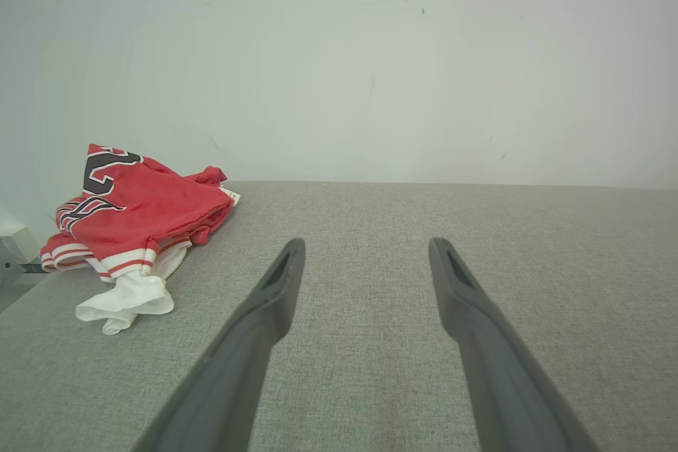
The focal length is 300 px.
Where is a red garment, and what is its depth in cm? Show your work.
Location: (144, 209)
Edges: (61, 206), (208, 233)
Apparent span = sqrt((208 - 61)^2 + (233 - 206)^2) = 149 px
Physical span ≈ 14.6 cm
Distance from the camera = focal length * physical span / apparent span = 300 * 14.6 / 149 = 29.4 cm
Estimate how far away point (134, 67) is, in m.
0.548
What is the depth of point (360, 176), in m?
0.639
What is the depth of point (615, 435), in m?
0.167
